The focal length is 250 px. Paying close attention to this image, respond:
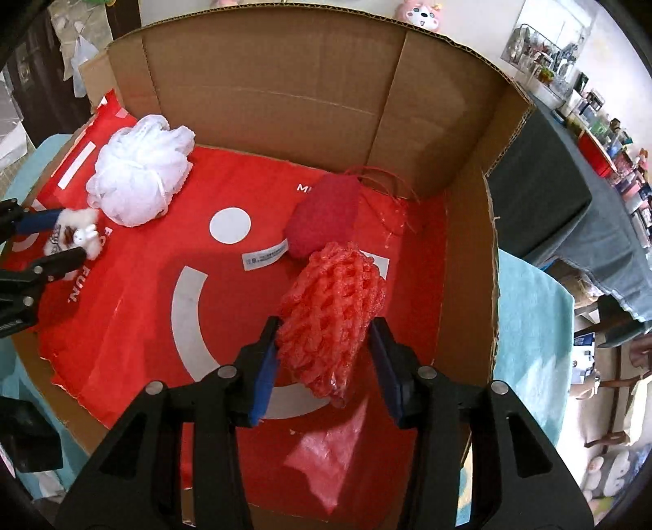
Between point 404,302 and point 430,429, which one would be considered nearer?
point 430,429

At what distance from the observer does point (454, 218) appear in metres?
0.155

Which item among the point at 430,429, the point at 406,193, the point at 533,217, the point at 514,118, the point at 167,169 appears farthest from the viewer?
the point at 533,217

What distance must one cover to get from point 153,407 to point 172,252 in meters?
0.136

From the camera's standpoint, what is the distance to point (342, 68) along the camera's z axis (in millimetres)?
124

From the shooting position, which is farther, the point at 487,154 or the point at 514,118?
the point at 487,154

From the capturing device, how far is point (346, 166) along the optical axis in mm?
196

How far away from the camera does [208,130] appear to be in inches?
7.74

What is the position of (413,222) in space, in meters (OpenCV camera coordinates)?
(0.073, -0.031, 0.195)

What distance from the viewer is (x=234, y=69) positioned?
13.7cm

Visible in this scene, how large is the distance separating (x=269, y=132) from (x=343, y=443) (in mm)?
233

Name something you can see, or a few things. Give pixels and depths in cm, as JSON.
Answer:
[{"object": "crumpled red plastic scrap", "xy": [331, 316], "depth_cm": 9.7}, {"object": "dark red soft roll", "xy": [322, 216], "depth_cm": 15.9}]

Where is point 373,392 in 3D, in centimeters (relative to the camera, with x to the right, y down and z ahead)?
(3.1, 8.1, 13.8)

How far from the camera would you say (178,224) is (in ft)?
0.568

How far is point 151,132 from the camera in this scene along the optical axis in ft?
0.451

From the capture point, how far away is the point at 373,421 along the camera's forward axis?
0.129m

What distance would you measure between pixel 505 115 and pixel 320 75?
118mm

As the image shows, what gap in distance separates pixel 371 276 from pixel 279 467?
12.6cm
